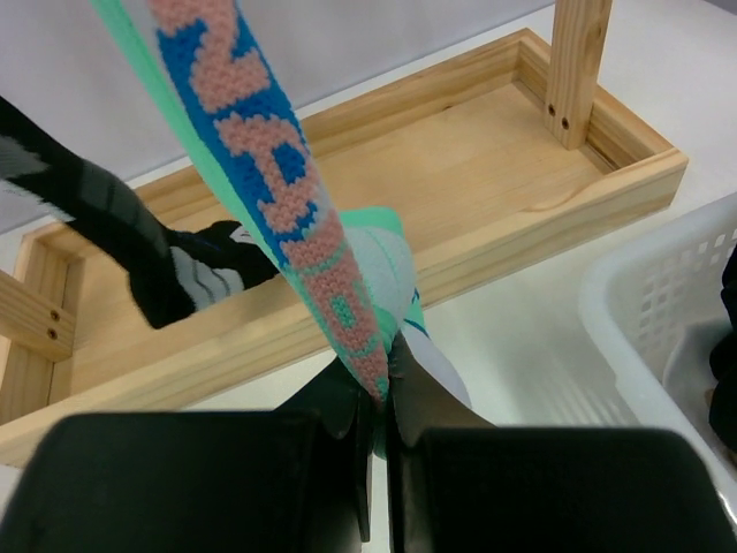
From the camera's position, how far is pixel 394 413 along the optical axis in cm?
7.9

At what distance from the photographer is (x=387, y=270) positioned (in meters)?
0.136

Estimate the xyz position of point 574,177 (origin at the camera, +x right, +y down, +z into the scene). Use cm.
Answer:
(17.7, -8.8, 39.6)

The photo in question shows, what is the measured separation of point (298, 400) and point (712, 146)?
452mm

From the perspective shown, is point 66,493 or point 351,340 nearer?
point 66,493

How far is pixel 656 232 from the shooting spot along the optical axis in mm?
234

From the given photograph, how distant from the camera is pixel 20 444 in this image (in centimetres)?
33.0

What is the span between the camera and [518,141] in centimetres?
43.8

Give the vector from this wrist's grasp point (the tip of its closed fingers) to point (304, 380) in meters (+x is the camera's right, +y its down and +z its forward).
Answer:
(-0.055, 0.062, 0.201)

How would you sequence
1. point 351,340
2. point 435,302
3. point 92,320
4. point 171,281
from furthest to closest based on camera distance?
point 92,320, point 435,302, point 171,281, point 351,340

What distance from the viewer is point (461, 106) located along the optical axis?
487mm

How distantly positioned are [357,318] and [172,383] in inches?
11.63

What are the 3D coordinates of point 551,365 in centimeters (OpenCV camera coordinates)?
(12.3, 6.2, 31.3)

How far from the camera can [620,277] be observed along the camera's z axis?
0.757 feet

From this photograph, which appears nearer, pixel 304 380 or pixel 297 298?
pixel 304 380

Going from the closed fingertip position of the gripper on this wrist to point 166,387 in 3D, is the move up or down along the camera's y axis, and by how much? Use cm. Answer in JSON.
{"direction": "down", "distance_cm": 6.4}

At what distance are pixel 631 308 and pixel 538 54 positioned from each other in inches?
11.76

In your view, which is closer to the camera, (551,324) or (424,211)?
(551,324)

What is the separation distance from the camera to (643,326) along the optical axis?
0.267 m

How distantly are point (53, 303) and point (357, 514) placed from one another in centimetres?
46.5

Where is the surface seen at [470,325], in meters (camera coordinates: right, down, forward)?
(0.073, 0.037, 0.345)

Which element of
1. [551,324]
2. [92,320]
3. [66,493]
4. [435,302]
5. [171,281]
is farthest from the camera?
[92,320]

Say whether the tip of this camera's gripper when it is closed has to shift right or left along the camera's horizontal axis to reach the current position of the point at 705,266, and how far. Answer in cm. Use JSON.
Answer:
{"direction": "right", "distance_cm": 18.4}

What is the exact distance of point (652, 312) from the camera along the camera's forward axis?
0.855ft

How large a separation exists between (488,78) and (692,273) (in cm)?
31.6

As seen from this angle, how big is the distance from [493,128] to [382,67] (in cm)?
22.1

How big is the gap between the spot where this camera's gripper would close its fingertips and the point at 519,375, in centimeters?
20.0
